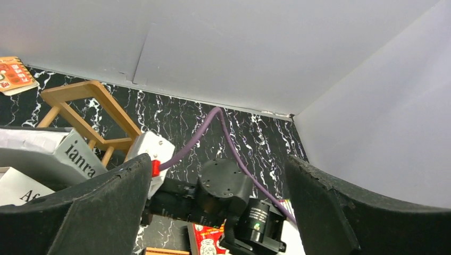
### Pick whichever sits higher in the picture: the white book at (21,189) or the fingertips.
the fingertips

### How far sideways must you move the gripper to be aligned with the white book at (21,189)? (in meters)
left: 0.233

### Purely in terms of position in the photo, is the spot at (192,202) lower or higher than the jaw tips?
lower

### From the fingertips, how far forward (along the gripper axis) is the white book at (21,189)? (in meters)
0.034

